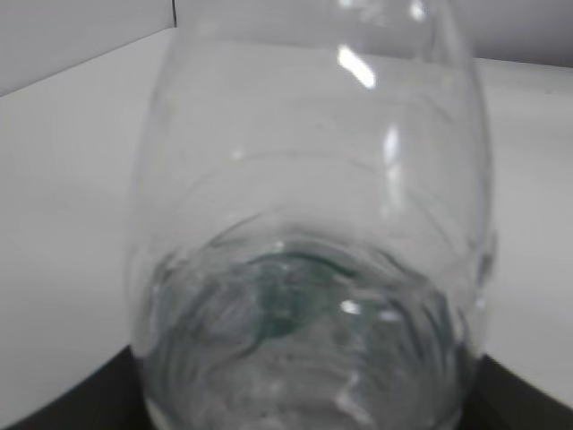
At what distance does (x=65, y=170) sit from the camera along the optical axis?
11.12 inches

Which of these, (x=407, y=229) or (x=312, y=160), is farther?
(x=312, y=160)

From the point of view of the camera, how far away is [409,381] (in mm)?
105

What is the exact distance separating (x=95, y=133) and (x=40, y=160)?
0.05 metres

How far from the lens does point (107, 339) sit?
172 millimetres

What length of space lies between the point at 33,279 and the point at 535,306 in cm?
22.1

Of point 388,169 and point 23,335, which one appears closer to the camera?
point 23,335

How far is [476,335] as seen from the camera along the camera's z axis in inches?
7.10

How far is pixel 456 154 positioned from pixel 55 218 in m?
0.26

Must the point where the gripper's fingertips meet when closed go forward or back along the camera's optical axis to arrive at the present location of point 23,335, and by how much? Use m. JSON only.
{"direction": "forward", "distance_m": 0.051}

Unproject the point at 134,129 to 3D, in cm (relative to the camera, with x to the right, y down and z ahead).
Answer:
(-11.5, -5.4, 33.6)

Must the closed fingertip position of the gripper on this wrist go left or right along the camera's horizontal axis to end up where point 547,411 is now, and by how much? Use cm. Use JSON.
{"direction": "right", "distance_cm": 3.8}

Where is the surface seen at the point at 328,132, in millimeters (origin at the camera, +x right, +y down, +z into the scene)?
(32, -53, 340)

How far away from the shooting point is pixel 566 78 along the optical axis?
479mm

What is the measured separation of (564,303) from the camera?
19.6cm

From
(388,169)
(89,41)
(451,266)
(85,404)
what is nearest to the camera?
(85,404)

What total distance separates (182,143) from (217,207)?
8.4 cm

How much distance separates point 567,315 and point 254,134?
223 mm

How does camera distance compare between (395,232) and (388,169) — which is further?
(388,169)

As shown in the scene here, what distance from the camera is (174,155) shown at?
302 millimetres

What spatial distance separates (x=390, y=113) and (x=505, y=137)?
90mm

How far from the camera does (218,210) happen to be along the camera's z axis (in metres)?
0.25

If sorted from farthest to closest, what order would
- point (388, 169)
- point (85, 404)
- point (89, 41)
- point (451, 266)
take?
point (89, 41) > point (388, 169) > point (451, 266) > point (85, 404)

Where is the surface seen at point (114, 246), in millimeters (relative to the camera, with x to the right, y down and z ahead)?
(-86, 23, 220)

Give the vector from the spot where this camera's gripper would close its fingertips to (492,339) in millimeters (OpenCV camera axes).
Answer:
(80, 20, 58)

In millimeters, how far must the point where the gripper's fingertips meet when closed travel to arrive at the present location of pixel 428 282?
112

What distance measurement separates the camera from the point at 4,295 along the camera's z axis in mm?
189
